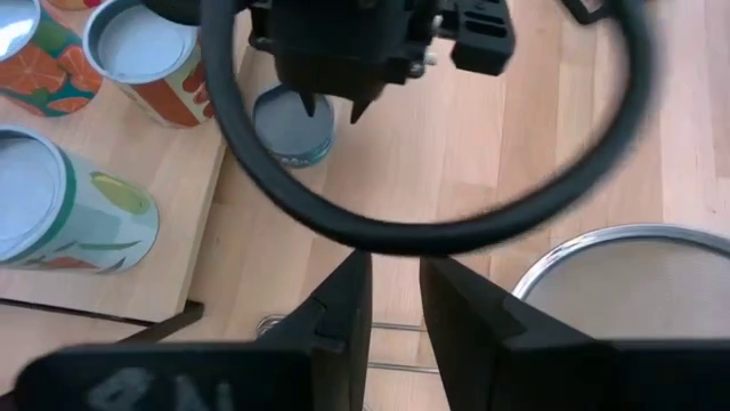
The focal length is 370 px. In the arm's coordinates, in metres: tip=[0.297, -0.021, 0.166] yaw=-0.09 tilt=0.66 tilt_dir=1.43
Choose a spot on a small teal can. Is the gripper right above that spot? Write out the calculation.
Small teal can: at (294, 135)
Spot straight below the gripper: (369, 299)
Offset right in the image ≈ -0.057 m
Offset up in the image ≈ 0.120 m
Image right, in the arm's axes = (cos(yaw), sin(yaw)) = (cos(-0.09), sin(-0.09)) = (0.996, -0.090)
Image up, in the arm's axes = (-sin(yaw), cos(yaw)) = (0.090, 0.996)
Move = offset right * image right + offset up * image up = -0.057 * (0.996, -0.090) + 0.120 * (0.090, 0.996) = (-0.046, 0.125) m
Goal = tip + move = (0.297, -0.021) + (-0.046, 0.125) = (0.251, 0.104) m
Length of the move = sqrt((-0.046)^2 + 0.125^2) = 0.133 m
Lined up (within 0.02 m)? 0.133 >= 0.02, so no
